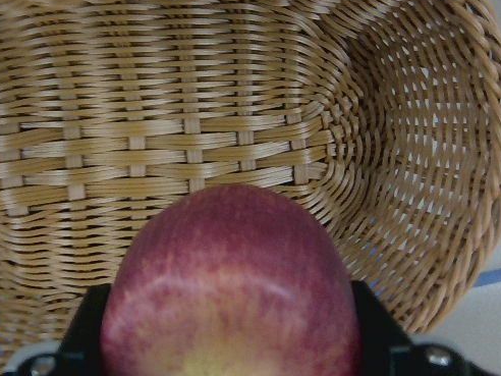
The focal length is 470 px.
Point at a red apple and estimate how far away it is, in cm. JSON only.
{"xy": [231, 286], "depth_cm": 10.7}
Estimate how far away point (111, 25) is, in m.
0.252
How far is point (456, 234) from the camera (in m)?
0.256
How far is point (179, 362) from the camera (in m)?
0.108
